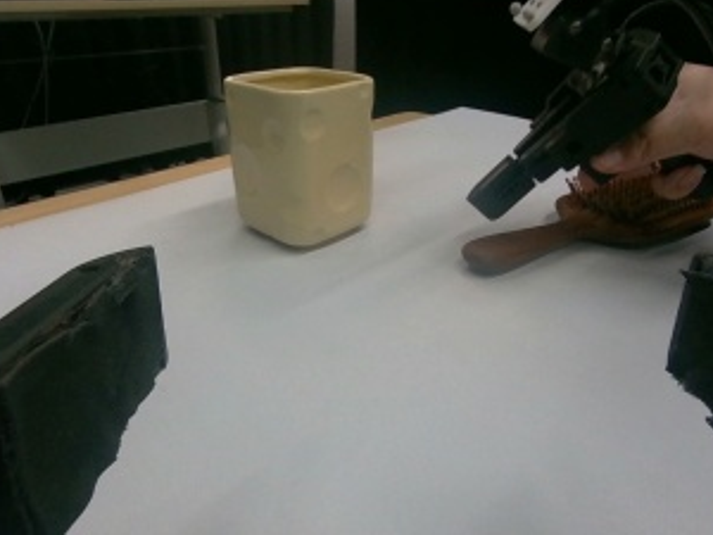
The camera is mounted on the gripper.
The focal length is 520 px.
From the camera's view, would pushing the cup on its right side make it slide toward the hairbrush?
no

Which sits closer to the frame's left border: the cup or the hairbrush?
the cup

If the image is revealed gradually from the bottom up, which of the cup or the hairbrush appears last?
the cup

